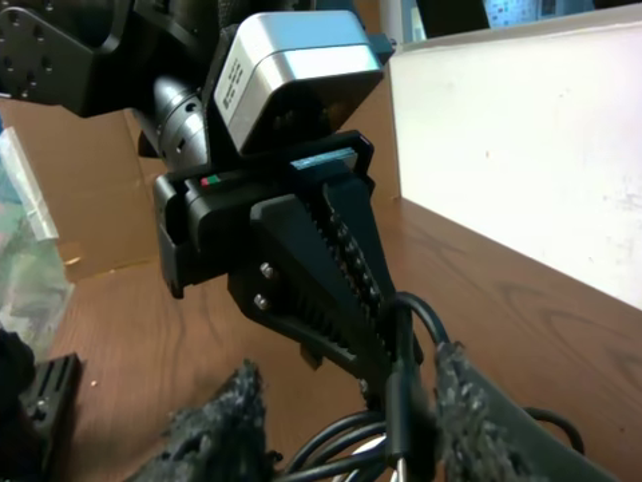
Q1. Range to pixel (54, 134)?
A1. 859 millimetres.

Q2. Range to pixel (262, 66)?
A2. 114 millimetres.

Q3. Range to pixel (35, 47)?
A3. 210 millimetres.

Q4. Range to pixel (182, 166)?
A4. 209 millimetres.

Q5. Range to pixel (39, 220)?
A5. 916 millimetres.

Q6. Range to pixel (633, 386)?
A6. 450 millimetres.

